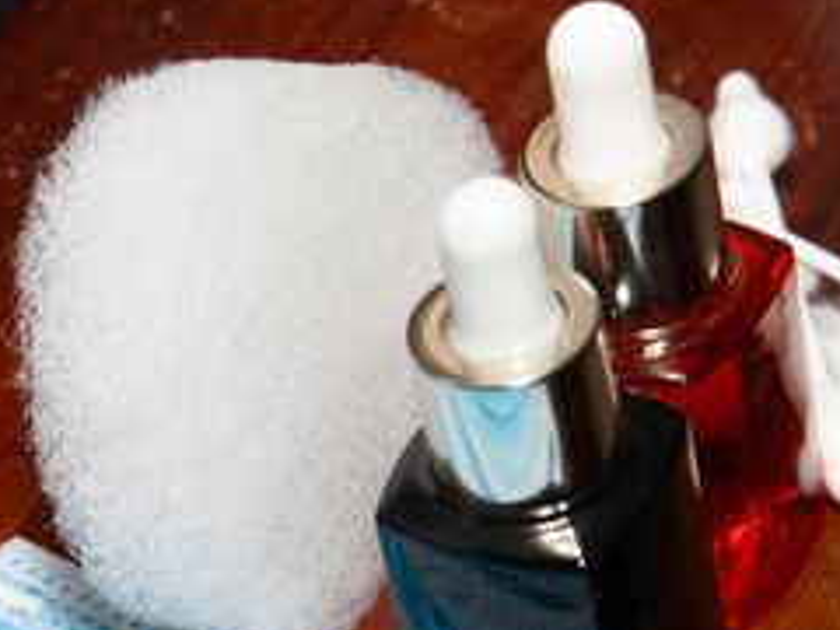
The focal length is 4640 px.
Input: I'm about to grab the white dropper cap seen at [495, 271]. How wide is it in mm? Leave out the unit.
Output: 12
Input: How much is the width of the silver metallic bottle collar seen at [519, 404] in mm? Leave out the unit.
Output: 25
